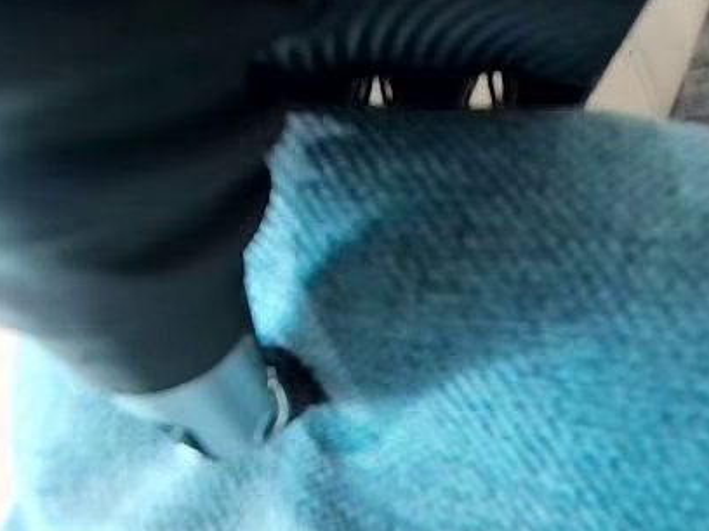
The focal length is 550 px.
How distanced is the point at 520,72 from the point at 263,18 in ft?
0.157

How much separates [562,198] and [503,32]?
0.109 ft

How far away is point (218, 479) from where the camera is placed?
0.375 feet

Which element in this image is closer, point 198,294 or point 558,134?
point 198,294

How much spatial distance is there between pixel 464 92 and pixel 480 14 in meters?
0.023

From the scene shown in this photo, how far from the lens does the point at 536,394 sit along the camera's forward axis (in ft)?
0.308

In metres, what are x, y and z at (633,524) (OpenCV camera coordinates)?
(0.048, 0.044, 0.088)

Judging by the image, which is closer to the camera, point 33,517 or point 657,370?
point 657,370

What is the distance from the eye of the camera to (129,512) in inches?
4.62

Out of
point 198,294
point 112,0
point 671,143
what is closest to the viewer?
point 112,0

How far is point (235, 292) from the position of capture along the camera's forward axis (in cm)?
7.5

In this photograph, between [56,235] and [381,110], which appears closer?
[56,235]

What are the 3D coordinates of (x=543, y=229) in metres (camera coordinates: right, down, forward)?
(0.034, -0.006, 0.097)

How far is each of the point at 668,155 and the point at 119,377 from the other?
9.4 centimetres

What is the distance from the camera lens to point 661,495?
0.087 meters

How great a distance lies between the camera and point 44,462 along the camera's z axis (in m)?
0.126

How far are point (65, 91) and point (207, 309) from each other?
33 millimetres

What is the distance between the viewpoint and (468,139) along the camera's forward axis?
4.00 inches

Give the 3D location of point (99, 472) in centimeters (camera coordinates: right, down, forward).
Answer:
(-5.8, 4.7, 12.3)

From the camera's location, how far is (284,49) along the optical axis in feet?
0.242

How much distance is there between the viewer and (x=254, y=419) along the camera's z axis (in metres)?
0.092

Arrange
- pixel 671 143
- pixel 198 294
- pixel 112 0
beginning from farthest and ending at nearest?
pixel 671 143 → pixel 198 294 → pixel 112 0
